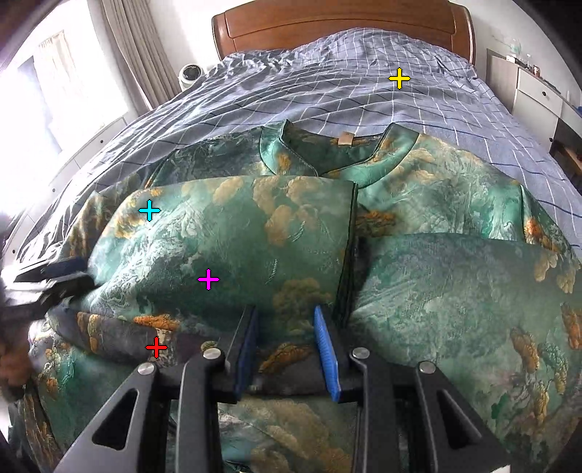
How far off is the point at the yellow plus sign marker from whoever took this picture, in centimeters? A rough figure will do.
Approx. 50 cm.
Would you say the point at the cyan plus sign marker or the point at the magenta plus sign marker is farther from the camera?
The point at the cyan plus sign marker.
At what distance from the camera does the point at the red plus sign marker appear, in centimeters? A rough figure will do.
Approx. 11 cm.
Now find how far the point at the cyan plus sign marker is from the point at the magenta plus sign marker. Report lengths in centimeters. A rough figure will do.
Approx. 9 cm.
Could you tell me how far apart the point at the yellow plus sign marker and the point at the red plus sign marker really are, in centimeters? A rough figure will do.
Approx. 86 cm.
